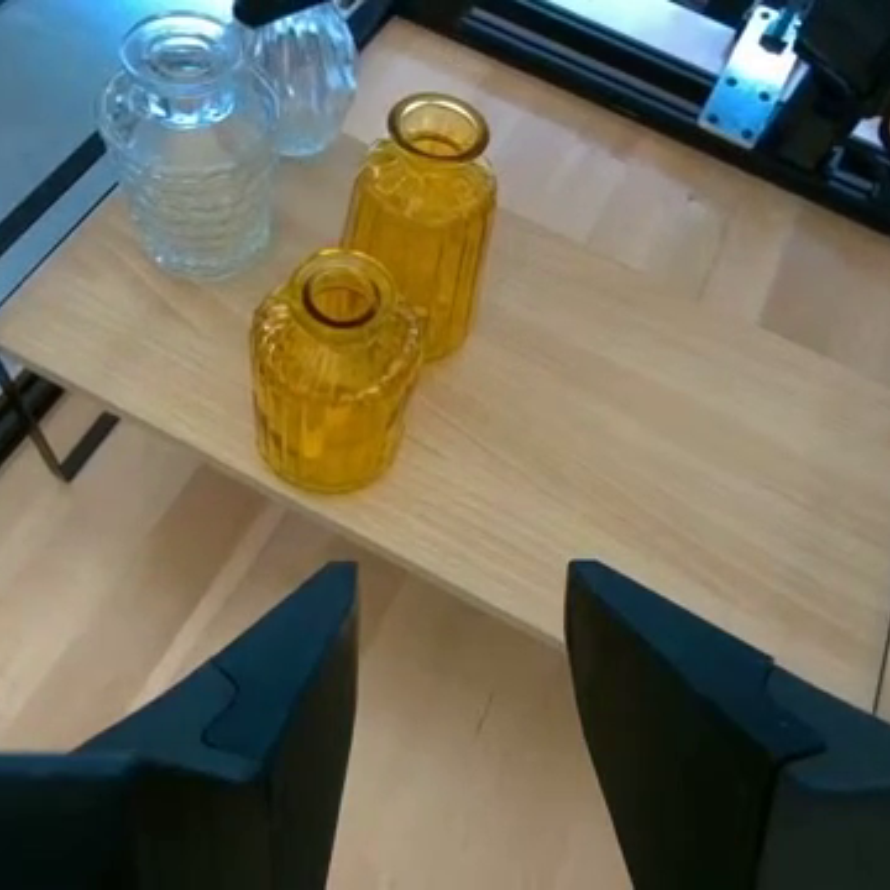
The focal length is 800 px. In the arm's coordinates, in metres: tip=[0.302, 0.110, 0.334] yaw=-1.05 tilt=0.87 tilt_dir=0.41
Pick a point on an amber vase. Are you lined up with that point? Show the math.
Amber vase: pixel (419, 221)
Where the gripper would land, going straight down: (326, 822)
Gap right in the image ≈ 0.015 m
Gap up in the image ≈ 0.181 m
Image right, in the arm's axes = (cos(yaw), sin(yaw)) = (cos(-1.05), sin(-1.05)) = (0.498, -0.867)
Image up, in the arm's axes = (-sin(yaw), cos(yaw)) = (0.867, 0.498)
Move = gap right × image right + gap up × image up = 0.015 × (0.498, -0.867) + 0.181 × (0.867, 0.498) = (0.164, 0.077) m
Target = tip + move = (0.302, 0.110) + (0.164, 0.077) = (0.466, 0.187) m
Length of the move = √(0.164² + 0.077²) = 0.181 m
Lined up (within 0.02 m)? 0.181 ≥ 0.02, so no
